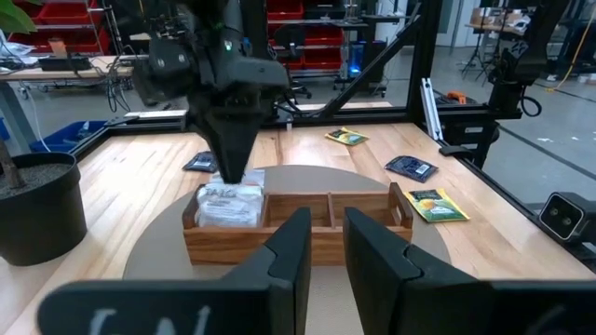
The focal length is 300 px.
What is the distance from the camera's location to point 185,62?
10.85 inches

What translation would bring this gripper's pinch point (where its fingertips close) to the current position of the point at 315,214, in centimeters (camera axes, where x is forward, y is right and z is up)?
(27.3, 0.9, -3.7)

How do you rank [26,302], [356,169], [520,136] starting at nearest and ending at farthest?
1. [26,302]
2. [356,169]
3. [520,136]

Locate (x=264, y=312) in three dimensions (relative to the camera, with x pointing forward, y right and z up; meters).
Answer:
(0.036, -0.004, -0.017)

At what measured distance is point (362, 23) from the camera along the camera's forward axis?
3664 millimetres

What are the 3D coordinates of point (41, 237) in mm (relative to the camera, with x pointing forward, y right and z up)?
(333, -289, -76)

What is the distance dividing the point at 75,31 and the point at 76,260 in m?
4.292

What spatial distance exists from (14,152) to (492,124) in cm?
325.2

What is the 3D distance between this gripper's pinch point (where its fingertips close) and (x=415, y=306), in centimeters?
5.8

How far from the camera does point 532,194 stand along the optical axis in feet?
6.367

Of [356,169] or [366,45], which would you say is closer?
[356,169]

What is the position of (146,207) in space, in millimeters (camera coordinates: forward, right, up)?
(440, -226, -56)

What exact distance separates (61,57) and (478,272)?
2.461 meters

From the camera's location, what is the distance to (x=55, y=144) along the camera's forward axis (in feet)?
7.602

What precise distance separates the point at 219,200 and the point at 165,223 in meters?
0.134

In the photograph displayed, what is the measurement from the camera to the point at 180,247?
36.6cm

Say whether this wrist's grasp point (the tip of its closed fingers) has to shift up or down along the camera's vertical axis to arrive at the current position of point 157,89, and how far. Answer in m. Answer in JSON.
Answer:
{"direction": "up", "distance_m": 0.092}

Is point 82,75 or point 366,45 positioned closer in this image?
point 82,75

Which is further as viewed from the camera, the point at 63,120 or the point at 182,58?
the point at 63,120

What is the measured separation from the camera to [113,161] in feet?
1.905

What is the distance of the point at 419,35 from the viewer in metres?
0.646

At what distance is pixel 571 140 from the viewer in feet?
8.803

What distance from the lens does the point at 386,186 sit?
1.575 feet

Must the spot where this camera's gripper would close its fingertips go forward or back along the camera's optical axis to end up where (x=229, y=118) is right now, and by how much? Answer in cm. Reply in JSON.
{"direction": "forward", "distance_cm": 18.8}

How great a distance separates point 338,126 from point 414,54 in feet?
0.765

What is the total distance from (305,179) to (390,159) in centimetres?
17.4

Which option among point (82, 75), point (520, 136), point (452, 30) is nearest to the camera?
point (82, 75)
